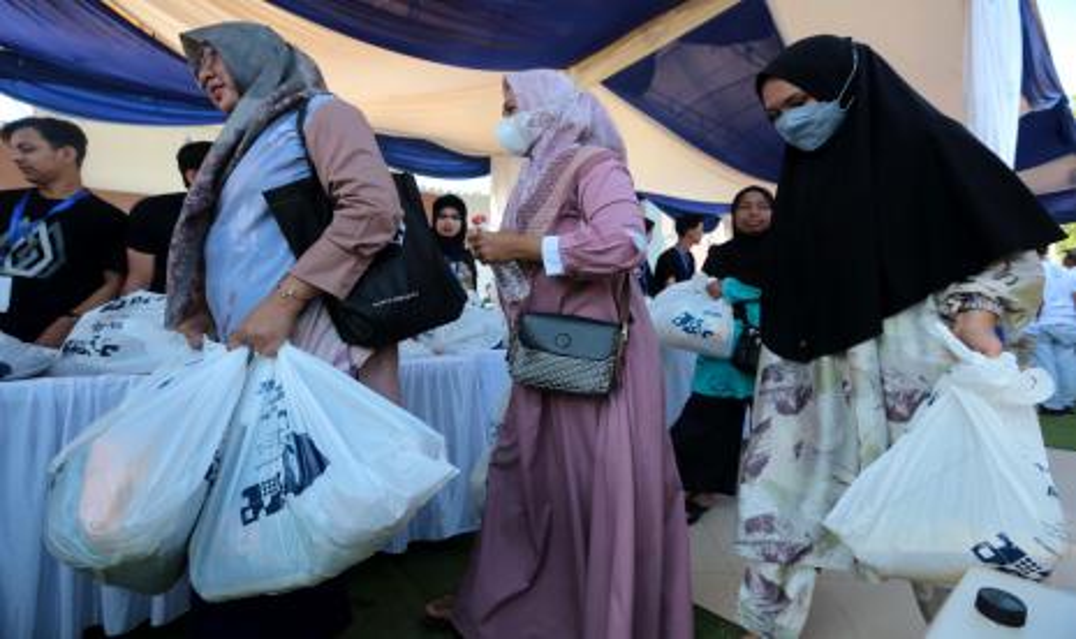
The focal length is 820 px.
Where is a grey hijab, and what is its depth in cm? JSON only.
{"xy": [251, 116], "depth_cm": 180.8}
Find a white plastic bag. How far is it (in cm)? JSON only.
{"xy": [308, 480], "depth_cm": 159.3}
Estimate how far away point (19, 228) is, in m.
2.762
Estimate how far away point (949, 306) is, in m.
1.921
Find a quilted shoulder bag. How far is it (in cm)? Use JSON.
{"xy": [570, 350], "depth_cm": 201.1}
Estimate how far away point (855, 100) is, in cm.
203.2
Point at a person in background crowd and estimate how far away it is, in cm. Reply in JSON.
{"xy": [718, 376], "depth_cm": 377.2}
